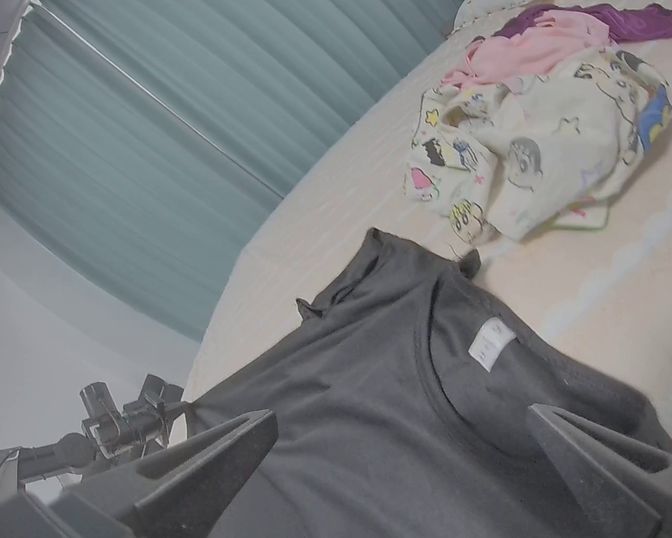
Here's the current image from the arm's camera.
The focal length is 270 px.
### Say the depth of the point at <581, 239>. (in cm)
About 13.2 centimetres.

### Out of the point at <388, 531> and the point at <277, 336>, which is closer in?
The point at <388, 531>.

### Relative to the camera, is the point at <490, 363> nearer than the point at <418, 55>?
Yes.

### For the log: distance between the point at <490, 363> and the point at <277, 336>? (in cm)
About 35.6 centimetres.

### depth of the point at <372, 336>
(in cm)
About 23.8 centimetres.

